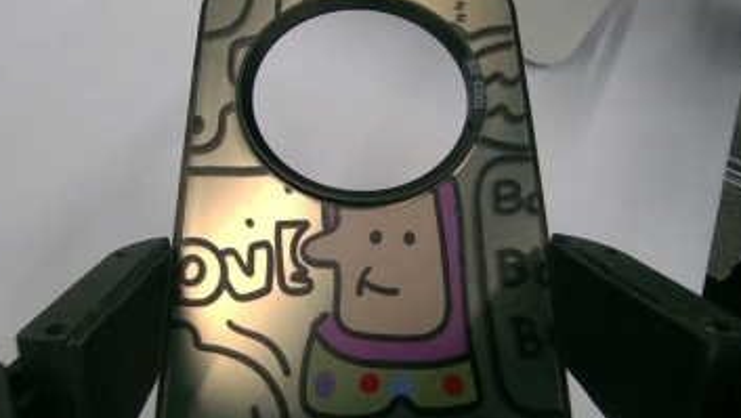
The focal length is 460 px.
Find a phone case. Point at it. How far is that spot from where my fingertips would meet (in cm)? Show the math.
Where the fingertips would meet: pixel (349, 263), depth ≈ 11.4 cm
Phone case: pixel (362, 368), depth ≈ 8.0 cm
Ahead = object depth - fingertip depth = 8.0 - 11.4 = -3.4 cm
Right of the fingertips ≈ -0.1 cm
Down from the fingertips ≈ 1.6 cm
Straight-line distance = √(ahead² + right² + down²) = √((-3.4)² + (-0.1)² + 1.6²) = 3.8 cm
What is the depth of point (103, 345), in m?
0.066
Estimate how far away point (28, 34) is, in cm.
28.2
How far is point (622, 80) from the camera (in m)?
0.291
